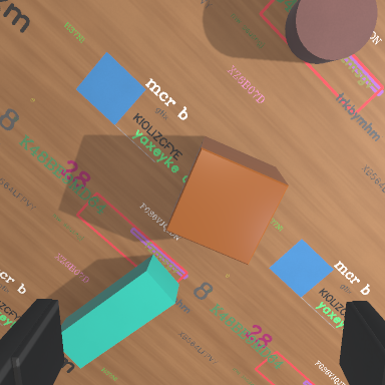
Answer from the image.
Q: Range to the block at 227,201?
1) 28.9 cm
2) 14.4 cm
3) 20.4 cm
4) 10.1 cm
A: 3
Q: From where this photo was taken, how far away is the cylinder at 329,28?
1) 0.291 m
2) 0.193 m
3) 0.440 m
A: 2
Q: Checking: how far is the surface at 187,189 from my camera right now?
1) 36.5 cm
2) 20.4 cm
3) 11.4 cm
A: 2
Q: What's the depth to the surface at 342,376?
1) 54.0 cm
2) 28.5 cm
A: 2
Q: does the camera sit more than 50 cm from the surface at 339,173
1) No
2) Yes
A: 1
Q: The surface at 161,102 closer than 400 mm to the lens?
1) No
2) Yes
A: 2
